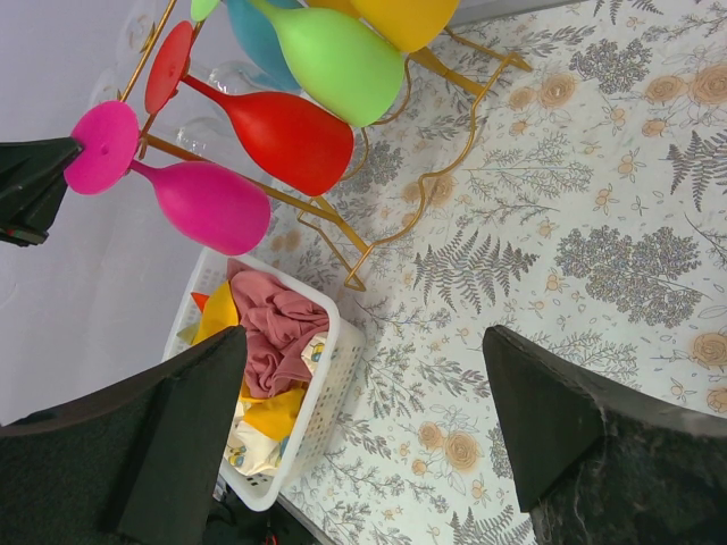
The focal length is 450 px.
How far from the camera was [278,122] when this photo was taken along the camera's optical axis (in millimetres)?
386

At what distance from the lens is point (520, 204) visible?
1.619 ft

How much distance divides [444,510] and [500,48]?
55.3cm

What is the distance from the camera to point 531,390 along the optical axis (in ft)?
0.352

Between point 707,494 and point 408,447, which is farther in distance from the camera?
point 408,447

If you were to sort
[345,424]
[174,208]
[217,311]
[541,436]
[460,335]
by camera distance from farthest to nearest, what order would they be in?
1. [217,311]
2. [345,424]
3. [460,335]
4. [174,208]
5. [541,436]

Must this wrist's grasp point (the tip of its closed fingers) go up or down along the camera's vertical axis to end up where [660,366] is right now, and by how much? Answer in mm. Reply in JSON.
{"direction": "down", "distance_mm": 57}

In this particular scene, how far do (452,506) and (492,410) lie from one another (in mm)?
112

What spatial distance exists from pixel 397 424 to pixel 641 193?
35.9 cm

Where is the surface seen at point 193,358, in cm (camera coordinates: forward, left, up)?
(11.1, 4.4, -2.0)

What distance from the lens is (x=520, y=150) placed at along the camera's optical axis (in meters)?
0.508

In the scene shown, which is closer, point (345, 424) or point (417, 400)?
point (417, 400)

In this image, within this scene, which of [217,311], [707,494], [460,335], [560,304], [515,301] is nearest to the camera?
[707,494]

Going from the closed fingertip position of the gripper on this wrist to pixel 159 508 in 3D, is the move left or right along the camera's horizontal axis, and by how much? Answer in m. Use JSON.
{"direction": "left", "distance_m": 0.041}

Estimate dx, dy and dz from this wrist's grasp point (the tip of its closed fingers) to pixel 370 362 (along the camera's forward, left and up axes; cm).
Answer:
(43.1, -0.5, -9.2)

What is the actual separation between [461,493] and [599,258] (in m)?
0.278

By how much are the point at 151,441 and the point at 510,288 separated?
44.2 cm

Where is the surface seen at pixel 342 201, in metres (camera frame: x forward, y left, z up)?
(0.683, 0.038, 0.117)

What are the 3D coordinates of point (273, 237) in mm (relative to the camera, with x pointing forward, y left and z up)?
(777, 165, 69)

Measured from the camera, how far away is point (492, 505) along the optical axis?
0.442 m

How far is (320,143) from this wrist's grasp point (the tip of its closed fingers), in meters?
0.295

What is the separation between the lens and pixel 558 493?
0.092 m

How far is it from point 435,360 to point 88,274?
1.814 feet

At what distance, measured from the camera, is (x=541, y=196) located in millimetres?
480

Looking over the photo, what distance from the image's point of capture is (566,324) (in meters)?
0.435

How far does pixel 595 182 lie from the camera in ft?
1.463
